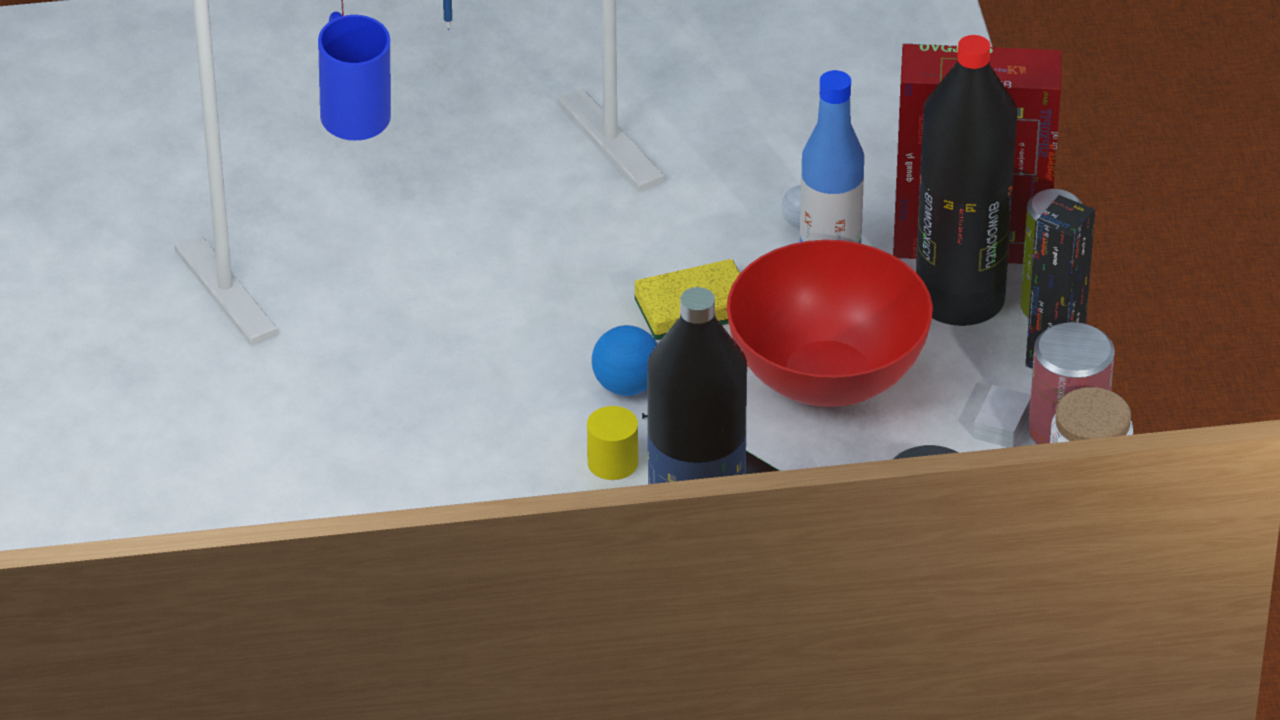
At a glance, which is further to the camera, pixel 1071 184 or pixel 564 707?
pixel 1071 184

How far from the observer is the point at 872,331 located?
446.0 cm

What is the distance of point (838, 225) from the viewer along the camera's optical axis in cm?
448.0

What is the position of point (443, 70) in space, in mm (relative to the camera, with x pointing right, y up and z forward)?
(-201, 297, 4775)

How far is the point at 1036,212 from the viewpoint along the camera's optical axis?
4.40m

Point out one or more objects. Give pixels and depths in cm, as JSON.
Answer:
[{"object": "mug", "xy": [354, 76], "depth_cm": 435.4}, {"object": "bottle", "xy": [966, 189], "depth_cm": 436.9}]

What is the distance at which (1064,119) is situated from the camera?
6.11 meters

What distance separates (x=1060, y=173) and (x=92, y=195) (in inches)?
69.87

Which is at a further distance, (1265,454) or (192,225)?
(192,225)

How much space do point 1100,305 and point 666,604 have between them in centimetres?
217.7

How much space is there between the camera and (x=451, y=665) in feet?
12.37

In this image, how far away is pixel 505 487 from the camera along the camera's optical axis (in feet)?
14.19

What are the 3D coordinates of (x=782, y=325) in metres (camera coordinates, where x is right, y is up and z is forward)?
(0.136, 0.033, 4.463)

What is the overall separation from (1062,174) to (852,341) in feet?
5.32

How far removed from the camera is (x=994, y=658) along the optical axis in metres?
3.85

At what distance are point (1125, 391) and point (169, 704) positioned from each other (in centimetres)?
221.6

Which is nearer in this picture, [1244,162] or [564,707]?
[564,707]

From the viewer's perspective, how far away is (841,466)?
370.5 cm
